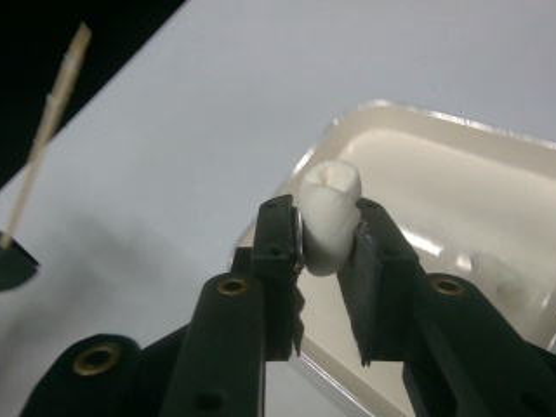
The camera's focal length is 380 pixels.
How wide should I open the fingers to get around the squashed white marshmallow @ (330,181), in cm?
Best guess: 1.4cm.
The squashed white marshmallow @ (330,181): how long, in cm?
2.9cm, roughly.
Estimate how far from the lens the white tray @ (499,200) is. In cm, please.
19.3cm from the camera.
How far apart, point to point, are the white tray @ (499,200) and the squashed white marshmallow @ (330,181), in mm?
~139mm
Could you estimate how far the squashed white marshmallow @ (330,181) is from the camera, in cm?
Looks like 9.5cm.
